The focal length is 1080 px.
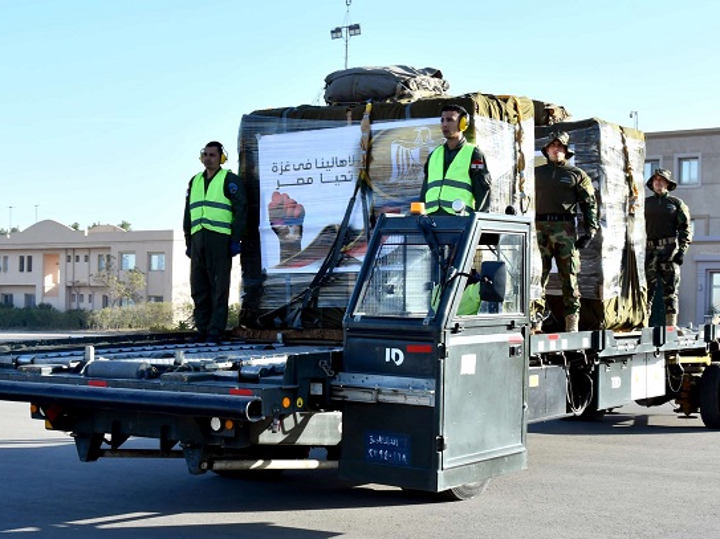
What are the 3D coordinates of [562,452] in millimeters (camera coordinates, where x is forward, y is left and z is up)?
(11443, -2149, -1938)

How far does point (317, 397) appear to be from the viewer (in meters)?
6.97

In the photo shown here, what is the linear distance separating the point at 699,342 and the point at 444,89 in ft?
14.7

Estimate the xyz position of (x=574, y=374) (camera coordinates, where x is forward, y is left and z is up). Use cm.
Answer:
(999, -199, -97)

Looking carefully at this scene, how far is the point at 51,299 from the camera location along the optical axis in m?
78.3

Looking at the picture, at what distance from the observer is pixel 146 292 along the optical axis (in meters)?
71.0

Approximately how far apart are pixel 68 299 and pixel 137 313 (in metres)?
23.0

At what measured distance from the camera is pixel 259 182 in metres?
10.2

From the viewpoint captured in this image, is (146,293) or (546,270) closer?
(546,270)

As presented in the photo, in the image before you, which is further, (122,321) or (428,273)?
(122,321)

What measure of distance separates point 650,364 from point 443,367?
5.31 meters

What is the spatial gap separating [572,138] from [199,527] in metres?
6.09

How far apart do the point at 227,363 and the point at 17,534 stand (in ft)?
6.08

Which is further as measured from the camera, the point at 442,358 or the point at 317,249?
the point at 317,249

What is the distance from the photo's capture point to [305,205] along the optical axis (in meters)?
9.77

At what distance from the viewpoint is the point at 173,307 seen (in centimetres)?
5738

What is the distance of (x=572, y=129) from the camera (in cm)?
1155

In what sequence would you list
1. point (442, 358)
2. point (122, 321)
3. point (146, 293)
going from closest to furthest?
point (442, 358)
point (122, 321)
point (146, 293)

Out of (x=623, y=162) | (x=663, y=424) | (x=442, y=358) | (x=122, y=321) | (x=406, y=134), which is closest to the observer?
(x=442, y=358)

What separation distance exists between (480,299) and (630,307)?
5120 millimetres

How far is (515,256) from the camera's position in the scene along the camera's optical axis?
25.5 ft

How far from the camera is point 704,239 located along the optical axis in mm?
48234

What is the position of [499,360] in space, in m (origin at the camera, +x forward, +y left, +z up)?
(7.47, -0.96, -0.63)
